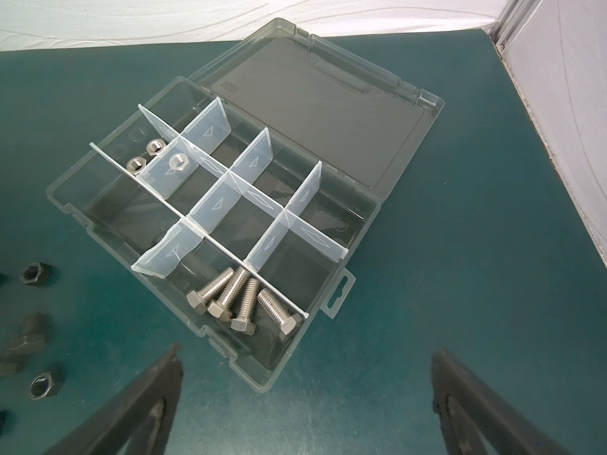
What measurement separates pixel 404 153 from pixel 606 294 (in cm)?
26.5

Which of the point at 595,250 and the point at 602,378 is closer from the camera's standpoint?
the point at 602,378

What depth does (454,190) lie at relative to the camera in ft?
1.073

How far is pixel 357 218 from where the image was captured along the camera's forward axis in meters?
0.309

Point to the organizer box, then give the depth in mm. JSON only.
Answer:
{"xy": [68, 205], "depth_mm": 267}

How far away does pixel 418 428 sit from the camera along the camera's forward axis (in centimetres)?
24.0

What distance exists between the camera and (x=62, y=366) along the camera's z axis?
0.855ft

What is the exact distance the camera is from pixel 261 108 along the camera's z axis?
37.2 centimetres

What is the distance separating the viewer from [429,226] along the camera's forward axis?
310 millimetres

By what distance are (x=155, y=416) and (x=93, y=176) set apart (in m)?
0.318

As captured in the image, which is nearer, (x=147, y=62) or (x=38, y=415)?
(x=38, y=415)

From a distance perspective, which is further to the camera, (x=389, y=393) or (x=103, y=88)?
(x=103, y=88)

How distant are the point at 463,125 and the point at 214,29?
426 millimetres

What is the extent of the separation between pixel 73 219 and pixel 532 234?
1.843 ft

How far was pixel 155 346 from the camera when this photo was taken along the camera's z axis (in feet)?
0.873

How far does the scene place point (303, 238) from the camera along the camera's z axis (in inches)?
11.68

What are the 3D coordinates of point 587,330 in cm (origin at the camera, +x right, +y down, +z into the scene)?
(29.9, 10.1, 26.8)

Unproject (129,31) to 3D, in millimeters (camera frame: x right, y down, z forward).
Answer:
(-296, -313, 426)
